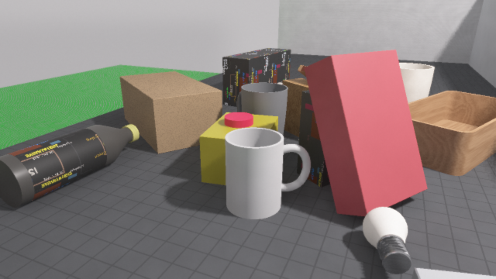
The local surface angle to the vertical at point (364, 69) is 25 degrees.
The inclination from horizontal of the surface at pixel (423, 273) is 1 degree.
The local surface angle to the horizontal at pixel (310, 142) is 90 degrees.
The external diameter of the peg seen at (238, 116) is 4.4 cm.
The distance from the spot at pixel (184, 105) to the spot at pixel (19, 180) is 26.6 cm.
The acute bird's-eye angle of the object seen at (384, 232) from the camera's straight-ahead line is 9 degrees.
